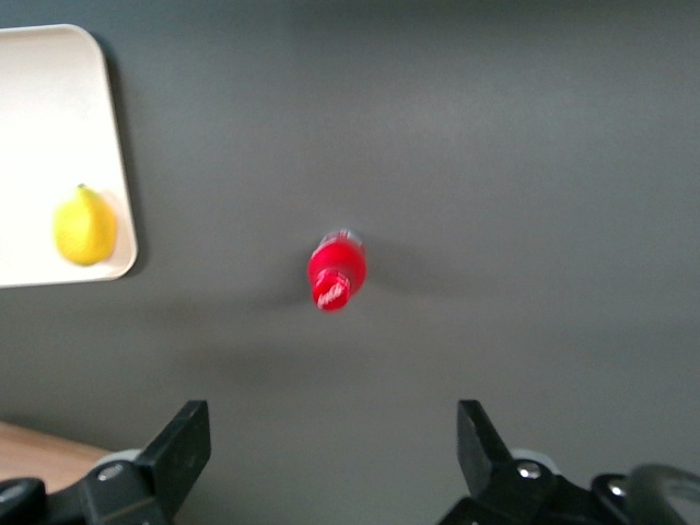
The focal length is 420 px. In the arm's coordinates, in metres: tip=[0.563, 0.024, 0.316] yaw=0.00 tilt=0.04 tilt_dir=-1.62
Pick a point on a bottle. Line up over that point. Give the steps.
Bottle: at (336, 270)
Going straight down, the gripper lands at: (343, 294)
Gap right in the picture ≈ -0.006 m
Gap up in the picture ≈ 0.016 m
Picture right, in the arm's axes = (cos(yaw), sin(yaw)) = (cos(0.00), sin(0.00)) = (1.000, 0.000)
Picture up, in the arm's axes = (-sin(yaw), cos(yaw)) = (0.000, 1.000)
Move = gap right · picture right + gap up · picture up = -0.006 · (1.000, 0.000) + 0.016 · (0.000, 1.000) = (-0.006, 0.016) m
New position = tip + move = (0.563, 0.024) + (-0.006, 0.016) = (0.557, 0.040) m
Distance to move = √((-0.006)² + 0.016²) = 0.017 m
Lined up already (within 0.02 m)? 0.017 < 0.02, so yes
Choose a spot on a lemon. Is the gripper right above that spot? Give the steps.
Lemon: at (83, 221)
Going straight down, the gripper lands at: (343, 294)
Gap right in the picture ≈ -0.259 m
Gap up in the picture ≈ 0.056 m
Picture right, in the arm's axes = (cos(yaw), sin(yaw)) = (cos(0.00), sin(0.00)) = (1.000, 0.000)
Picture up, in the arm's axes = (-sin(yaw), cos(yaw)) = (0.000, 1.000)
Move = gap right · picture right + gap up · picture up = -0.259 · (1.000, 0.000) + 0.056 · (0.000, 1.000) = (-0.259, 0.056) m
New position = tip + move = (0.563, 0.024) + (-0.259, 0.056) = (0.304, 0.080) m
Distance to move = √((-0.259)² + 0.056²) = 0.265 m
Lined up (within 0.02 m)? 0.265 ≥ 0.02, so no
